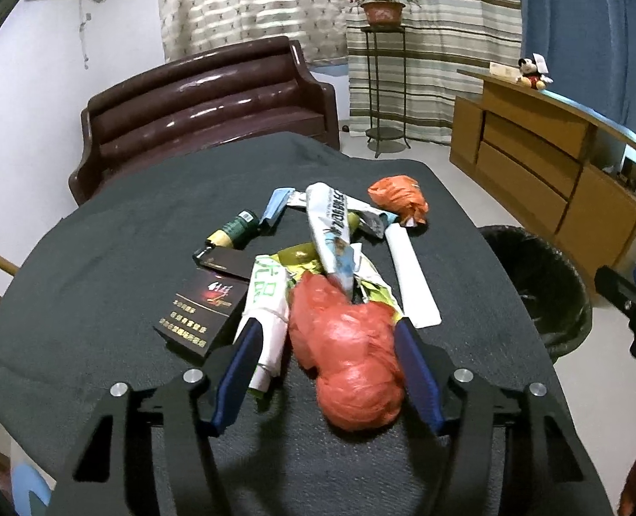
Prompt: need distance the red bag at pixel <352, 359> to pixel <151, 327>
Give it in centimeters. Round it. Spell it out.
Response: sixteen centimetres

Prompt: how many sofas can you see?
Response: just one

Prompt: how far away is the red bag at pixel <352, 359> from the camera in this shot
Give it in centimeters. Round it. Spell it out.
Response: eleven centimetres

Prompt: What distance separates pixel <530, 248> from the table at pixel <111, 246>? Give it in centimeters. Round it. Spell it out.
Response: sixty-two centimetres

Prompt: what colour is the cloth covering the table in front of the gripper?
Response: the cloth is dark grey.

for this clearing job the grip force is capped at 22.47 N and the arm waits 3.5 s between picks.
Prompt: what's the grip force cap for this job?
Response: the grip force is capped at 22.47 N.

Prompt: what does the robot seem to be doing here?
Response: picking items from a pile

